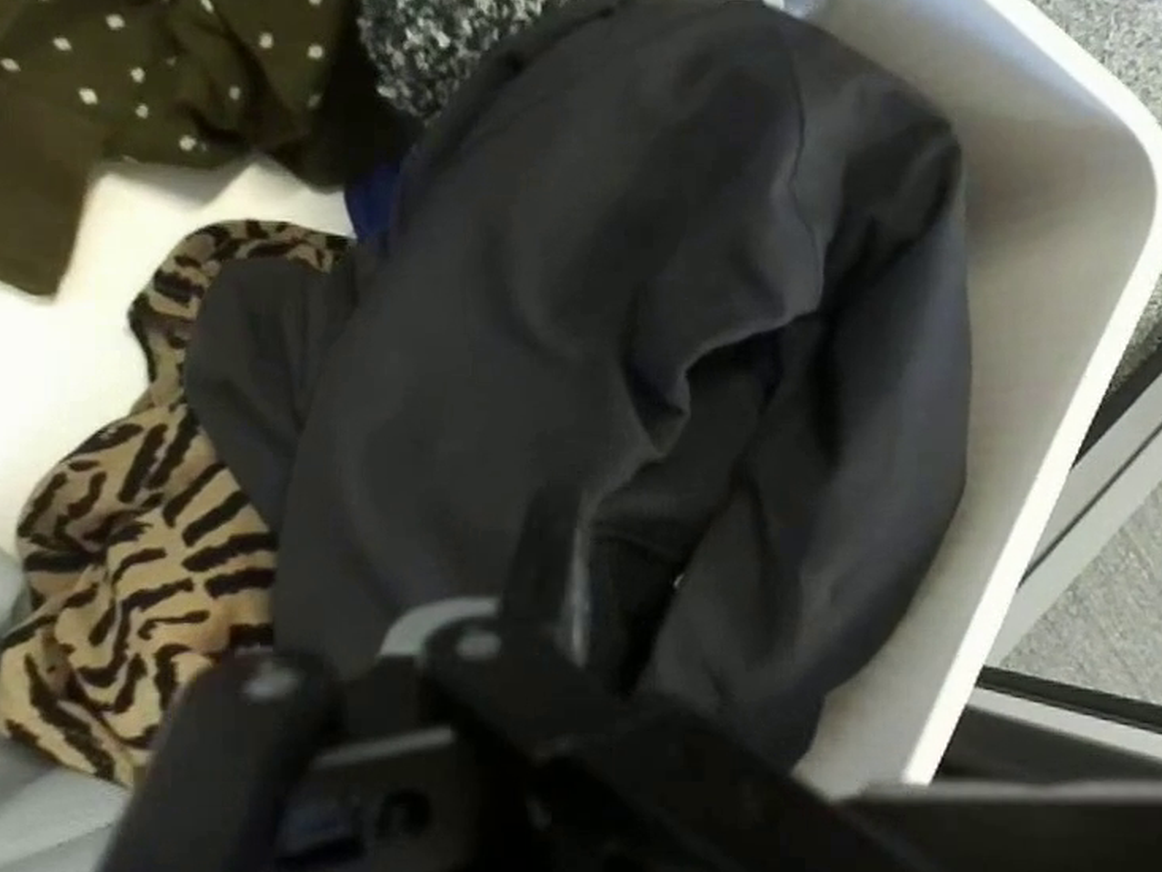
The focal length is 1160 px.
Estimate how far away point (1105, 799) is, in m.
0.096
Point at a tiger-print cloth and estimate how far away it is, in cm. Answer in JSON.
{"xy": [146, 543], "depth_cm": 28.3}
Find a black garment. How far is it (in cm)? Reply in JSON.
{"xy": [633, 373], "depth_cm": 26.5}
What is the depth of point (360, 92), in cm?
31.5
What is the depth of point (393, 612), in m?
0.263
